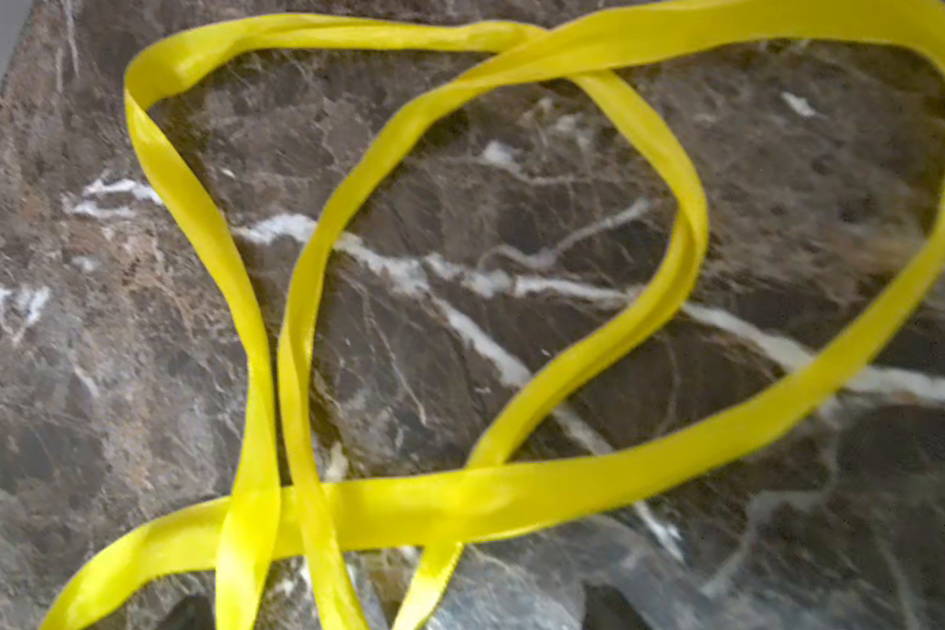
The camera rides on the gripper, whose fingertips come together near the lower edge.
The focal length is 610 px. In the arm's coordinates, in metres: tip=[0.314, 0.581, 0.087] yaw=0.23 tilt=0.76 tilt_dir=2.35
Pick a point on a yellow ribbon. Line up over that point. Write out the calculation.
Yellow ribbon: at (313, 519)
Spot straight below the gripper: (507, 540)
Error right in the image ≈ -0.048 m
Error up in the image ≈ 0.002 m
Image right, in the arm's axes = (cos(yaw), sin(yaw)) = (cos(0.23), sin(0.23)) = (0.974, 0.228)
Image up, in the arm's axes = (-sin(yaw), cos(yaw)) = (-0.228, 0.974)
Move = error right × image right + error up × image up = -0.048 × (0.974, 0.228) + 0.002 × (-0.228, 0.974) = (-0.047, -0.009) m
Target = tip + move = (0.314, 0.581) + (-0.047, -0.009) = (0.267, 0.572) m
Distance to move = √((-0.047)² + (-0.009)²) = 0.048 m
Already lined up (within 0.02 m)? 0.048 ≥ 0.02, so no
